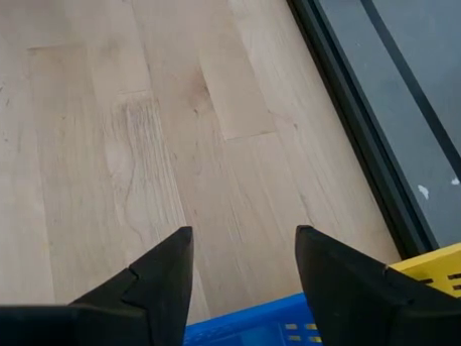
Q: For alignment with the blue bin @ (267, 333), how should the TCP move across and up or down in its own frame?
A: right 1.0in / down 4.4in
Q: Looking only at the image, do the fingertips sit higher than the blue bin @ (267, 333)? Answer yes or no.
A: yes
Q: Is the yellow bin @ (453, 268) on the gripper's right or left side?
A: right
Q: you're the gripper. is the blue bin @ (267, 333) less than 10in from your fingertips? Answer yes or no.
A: yes
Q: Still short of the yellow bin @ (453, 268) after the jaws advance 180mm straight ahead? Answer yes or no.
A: no
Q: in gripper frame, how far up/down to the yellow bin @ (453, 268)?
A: down 2.8in
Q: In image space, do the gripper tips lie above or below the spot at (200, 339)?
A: above
